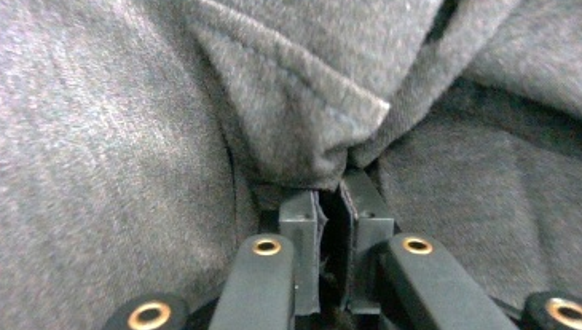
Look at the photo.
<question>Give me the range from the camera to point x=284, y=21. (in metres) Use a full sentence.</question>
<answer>The range from the camera to point x=284, y=21 is 0.082 metres.</answer>
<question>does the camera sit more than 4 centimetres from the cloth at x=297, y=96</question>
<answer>yep</answer>
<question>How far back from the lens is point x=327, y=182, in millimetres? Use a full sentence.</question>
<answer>From where the picture was taken, point x=327, y=182 is about 92 millimetres away.</answer>
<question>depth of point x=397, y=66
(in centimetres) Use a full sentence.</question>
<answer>The z-distance from the camera to point x=397, y=66 is 7.7 centimetres.</answer>
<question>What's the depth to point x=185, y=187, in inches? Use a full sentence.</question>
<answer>Point x=185, y=187 sits 4.5 inches from the camera.</answer>
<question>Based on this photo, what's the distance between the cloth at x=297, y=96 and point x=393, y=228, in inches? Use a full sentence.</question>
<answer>A string stretched from the cloth at x=297, y=96 to point x=393, y=228 would measure 1.5 inches.</answer>
